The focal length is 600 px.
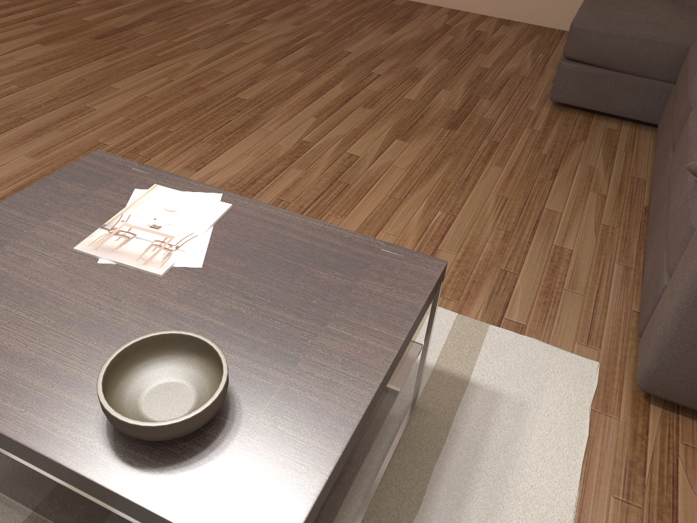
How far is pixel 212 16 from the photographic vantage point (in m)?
4.79

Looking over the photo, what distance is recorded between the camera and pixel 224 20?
15.5ft

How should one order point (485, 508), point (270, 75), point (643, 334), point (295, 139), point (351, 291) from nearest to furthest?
point (351, 291), point (485, 508), point (643, 334), point (295, 139), point (270, 75)

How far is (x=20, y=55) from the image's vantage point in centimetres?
385

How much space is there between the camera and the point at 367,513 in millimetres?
1545

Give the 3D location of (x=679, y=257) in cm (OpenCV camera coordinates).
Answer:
(103, -1, 188)

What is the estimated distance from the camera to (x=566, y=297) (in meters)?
2.32

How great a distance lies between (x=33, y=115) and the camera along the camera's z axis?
126 inches

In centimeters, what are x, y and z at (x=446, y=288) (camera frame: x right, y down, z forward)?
(37, 10, 230)

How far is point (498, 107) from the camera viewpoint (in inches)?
147

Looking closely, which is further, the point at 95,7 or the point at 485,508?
the point at 95,7

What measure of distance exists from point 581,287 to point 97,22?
3.94m

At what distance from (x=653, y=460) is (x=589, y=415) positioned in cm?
20

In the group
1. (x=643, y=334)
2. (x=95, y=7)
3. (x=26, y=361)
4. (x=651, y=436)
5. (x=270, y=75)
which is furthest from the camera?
(x=95, y=7)

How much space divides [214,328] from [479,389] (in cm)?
98

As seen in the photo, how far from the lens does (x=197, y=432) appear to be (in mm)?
1054

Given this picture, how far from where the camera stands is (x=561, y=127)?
3.57 metres

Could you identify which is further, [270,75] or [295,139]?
[270,75]

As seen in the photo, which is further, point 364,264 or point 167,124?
point 167,124

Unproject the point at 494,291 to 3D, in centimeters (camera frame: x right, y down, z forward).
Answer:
(56, 12, 231)

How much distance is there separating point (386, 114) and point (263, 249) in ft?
7.40

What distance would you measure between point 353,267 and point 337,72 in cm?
287

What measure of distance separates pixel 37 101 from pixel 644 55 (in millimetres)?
3398
